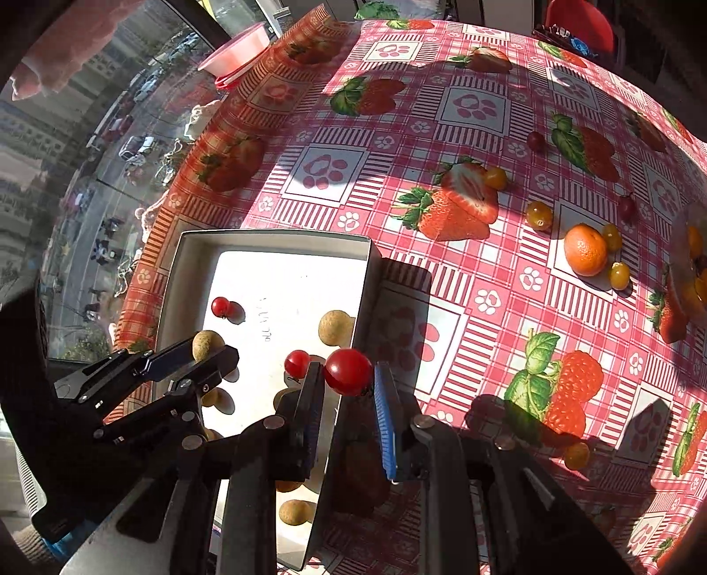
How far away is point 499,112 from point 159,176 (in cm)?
126.1

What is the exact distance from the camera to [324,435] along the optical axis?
198 mm

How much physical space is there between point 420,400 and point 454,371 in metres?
0.032

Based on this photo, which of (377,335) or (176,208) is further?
(176,208)

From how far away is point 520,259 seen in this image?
176mm

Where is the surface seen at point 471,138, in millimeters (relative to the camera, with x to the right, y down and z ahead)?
(117, -153, 201)

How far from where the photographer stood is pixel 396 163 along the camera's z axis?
0.734 ft

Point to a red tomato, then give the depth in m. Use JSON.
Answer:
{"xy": [348, 370], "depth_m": 0.113}

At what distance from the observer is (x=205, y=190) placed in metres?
0.277

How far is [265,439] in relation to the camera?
0.067 metres

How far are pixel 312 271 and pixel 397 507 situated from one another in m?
0.210

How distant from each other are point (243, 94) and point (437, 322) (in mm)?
361

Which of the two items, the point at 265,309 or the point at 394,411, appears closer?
the point at 394,411

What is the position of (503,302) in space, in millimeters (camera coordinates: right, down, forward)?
(115, 0, 176)

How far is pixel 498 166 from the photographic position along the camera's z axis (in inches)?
7.52

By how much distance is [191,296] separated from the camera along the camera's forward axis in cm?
26.8

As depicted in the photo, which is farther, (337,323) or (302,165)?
(302,165)

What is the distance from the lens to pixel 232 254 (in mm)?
257

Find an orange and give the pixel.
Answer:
(586, 249)
